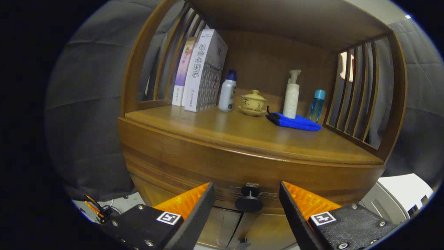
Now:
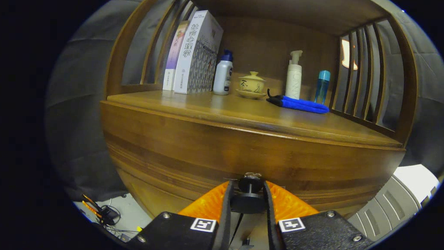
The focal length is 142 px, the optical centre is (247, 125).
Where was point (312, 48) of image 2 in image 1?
[311, 64]
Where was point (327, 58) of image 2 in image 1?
[325, 73]
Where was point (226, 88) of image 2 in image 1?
[230, 106]
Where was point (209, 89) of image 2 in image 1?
[214, 105]
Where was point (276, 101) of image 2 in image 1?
[273, 119]
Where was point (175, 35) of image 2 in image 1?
[183, 51]
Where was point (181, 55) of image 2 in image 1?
[190, 75]
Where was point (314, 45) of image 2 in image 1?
[313, 62]
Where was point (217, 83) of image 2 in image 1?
[222, 102]
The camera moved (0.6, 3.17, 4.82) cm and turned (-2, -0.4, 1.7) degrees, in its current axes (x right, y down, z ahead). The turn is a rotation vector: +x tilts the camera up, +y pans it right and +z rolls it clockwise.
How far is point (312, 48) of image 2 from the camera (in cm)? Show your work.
Match in image 1: (311, 64)
Lens distortion: too large to triangulate
Depth by eye ≈ 40.8 cm
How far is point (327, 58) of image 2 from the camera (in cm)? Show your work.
Match in image 1: (325, 73)
Lens distortion: too large to triangulate
Depth by eye ≈ 41.2 cm
